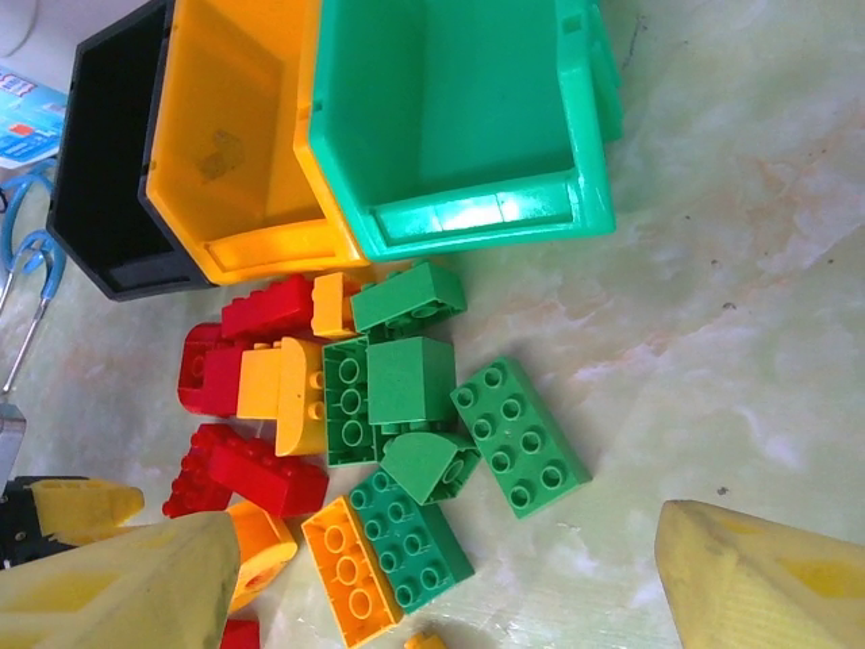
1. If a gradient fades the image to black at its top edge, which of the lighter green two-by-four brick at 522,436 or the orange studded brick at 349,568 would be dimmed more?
The lighter green two-by-four brick.
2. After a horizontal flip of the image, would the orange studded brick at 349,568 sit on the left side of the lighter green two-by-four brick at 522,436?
No.
